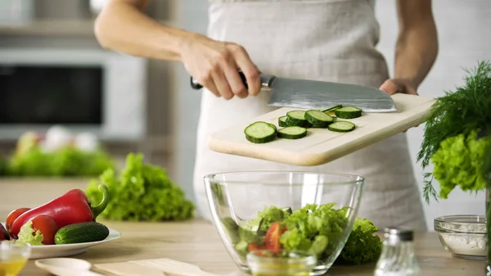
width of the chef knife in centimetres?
4
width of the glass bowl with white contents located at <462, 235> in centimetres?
9
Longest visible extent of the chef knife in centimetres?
34
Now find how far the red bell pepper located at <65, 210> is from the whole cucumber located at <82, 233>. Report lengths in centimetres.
8
